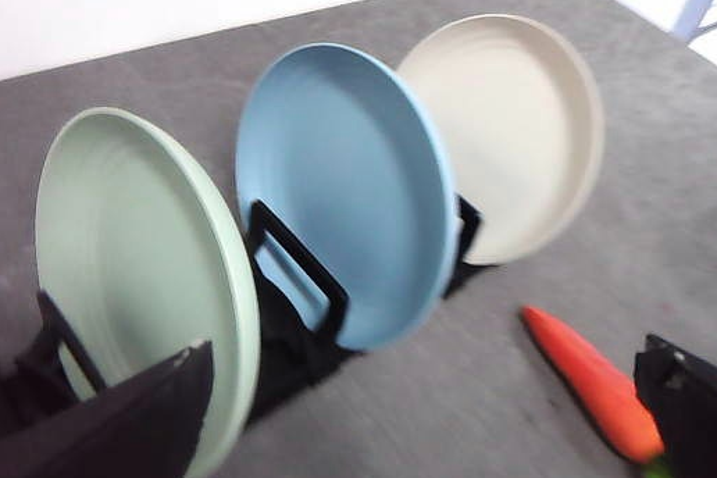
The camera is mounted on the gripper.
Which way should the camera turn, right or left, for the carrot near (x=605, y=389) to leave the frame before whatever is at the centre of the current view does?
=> left
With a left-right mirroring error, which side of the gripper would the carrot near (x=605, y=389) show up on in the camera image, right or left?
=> left
